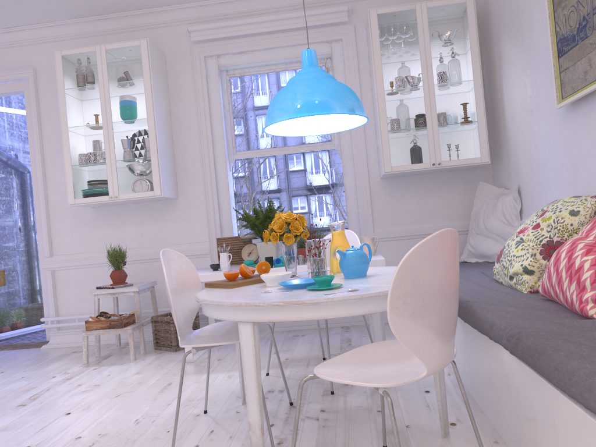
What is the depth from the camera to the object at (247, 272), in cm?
262.6
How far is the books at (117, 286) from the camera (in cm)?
421.3
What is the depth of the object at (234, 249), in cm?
426.8
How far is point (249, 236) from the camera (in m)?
4.135
